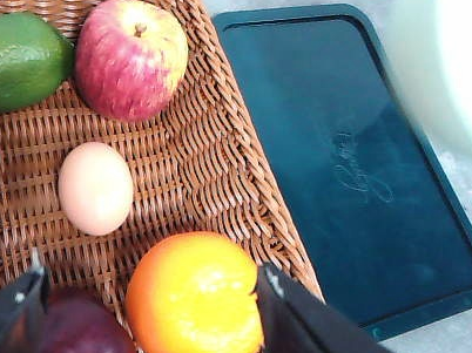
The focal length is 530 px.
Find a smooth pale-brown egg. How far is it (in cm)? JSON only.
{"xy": [94, 188], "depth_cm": 30.5}
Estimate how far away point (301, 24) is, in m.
0.470
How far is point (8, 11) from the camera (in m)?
0.352
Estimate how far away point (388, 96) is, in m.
0.461
